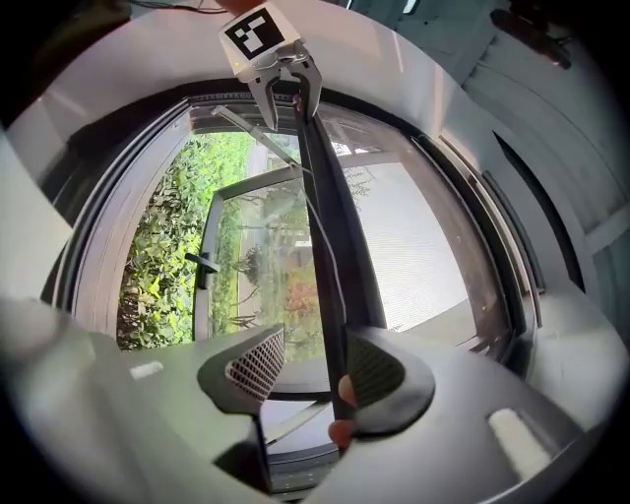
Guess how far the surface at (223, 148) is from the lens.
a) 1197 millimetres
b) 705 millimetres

b

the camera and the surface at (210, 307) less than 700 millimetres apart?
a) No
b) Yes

b

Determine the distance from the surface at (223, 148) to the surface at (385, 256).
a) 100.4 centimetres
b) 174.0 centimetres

a

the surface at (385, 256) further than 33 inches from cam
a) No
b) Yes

a

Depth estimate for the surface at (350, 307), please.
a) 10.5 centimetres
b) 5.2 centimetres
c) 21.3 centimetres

a

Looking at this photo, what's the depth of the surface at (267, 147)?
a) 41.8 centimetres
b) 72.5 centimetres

a

